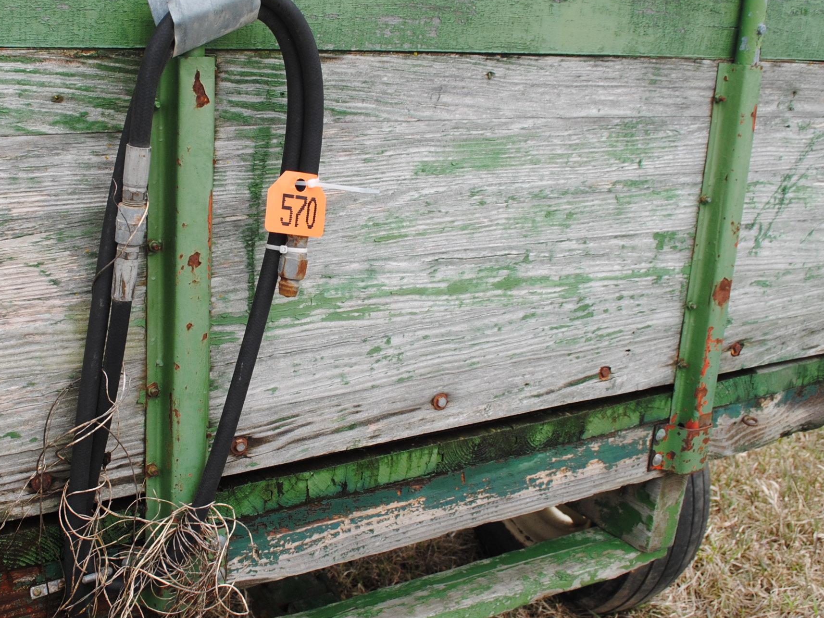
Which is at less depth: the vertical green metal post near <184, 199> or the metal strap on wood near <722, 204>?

The vertical green metal post is nearer the lens.

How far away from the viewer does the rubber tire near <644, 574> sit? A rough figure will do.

Roughly 186 cm from the viewpoint.

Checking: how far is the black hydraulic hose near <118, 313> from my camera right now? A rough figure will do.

I'd say 106 cm.

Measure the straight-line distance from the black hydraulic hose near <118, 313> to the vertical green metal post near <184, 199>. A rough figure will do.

~13 cm

